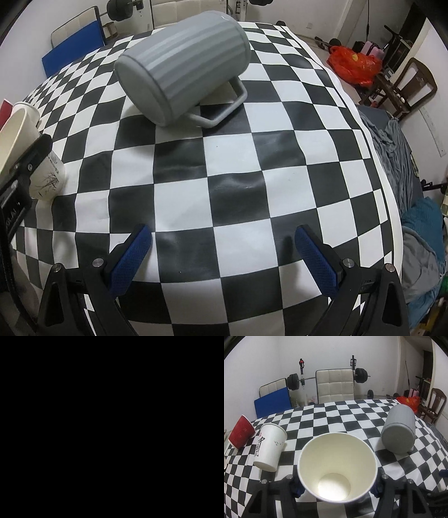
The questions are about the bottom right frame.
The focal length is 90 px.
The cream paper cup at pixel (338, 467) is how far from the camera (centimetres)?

12.3 cm

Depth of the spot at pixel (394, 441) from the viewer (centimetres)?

18.0 cm

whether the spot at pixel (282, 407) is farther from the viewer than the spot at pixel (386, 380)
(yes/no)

No

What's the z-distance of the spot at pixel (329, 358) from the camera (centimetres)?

158.0 cm

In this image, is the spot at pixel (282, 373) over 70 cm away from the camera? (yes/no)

Yes

